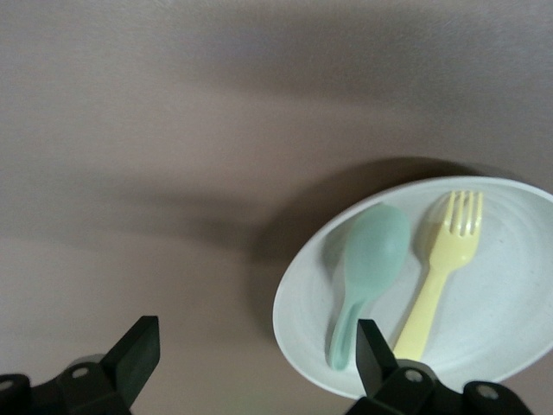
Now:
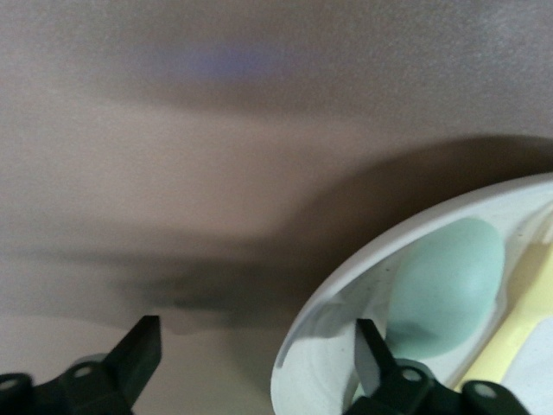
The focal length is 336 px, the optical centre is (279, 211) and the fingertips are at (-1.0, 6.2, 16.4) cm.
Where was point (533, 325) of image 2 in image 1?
[444, 277]
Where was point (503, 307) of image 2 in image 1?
[424, 266]
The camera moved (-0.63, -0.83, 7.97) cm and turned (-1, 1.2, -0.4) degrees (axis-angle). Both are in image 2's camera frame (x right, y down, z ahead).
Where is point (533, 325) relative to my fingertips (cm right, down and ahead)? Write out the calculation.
Match in image 1: (444, 277)
Lens distortion: small
Without the rotation = (444, 277) rotated by (1, -1.2, 0.4) degrees = (434, 271)
Parallax in x = 434 - 533 = -99 px
Pixels from centre = 434 - 279 = 155 px
Depth = (focal length * move right - pixels from centre * move ahead) / parallax = (336 * (-0.63) - 155 * 7.97) / (-99) = (-211.68 - 1235.35) / (-99) = -1447.03 / (-99) = 14.6 cm
Right of the camera ~ 11.2 cm
Down from the camera ~ 5.0 cm
From the fingertips = (right, down, depth) - fingertips = (11.2, 5.0, 14.6) - (-1.0, 6.2, 16.4) = (12.2, -1.2, -1.8) cm
Would the fingertips close on that exact spot? no
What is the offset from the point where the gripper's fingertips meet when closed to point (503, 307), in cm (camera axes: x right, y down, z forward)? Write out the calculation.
Match in image 1: (424, 266)
Lens distortion: small
Without the rotation = (424, 266) rotated by (1, -1.2, 0.4) degrees = (415, 261)
Parallax in x = 415 - 503 = -88 px
Pixels from centre = 415 - 279 = 136 px
Depth = (focal length * move right - pixels from centre * move ahead) / parallax = (336 * (-0.63) - 136 * 7.97) / (-88) = (-211.68 - 1083.92) / (-88) = -1295.6 / (-88) = 14.7 cm
Right of the camera = (x - centre x) * depth / focal length = (503 - 279) * 14.7 / 336 = 9.8 cm
Down from the camera = (y - centre y) * depth / focal length = (307 - 211) * 14.7 / 336 = 4.2 cm
From the fingertips = (right, down, depth) - fingertips = (9.8, 4.2, 14.7) - (-1.0, 6.2, 16.4) = (10.8, -2.0, -1.7) cm
Would the fingertips close on that exact spot? no
